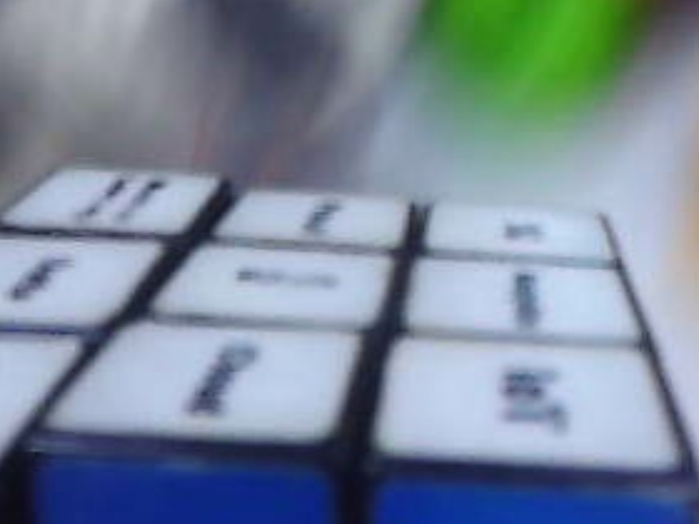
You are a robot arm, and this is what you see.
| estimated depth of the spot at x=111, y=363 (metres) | 0.080 |
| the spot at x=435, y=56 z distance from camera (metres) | 0.444 |
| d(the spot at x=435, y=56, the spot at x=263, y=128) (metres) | 0.075 |
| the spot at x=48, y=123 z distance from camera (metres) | 0.444 |
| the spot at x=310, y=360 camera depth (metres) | 0.081 |
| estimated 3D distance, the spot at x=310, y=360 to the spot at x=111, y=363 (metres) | 0.014 |
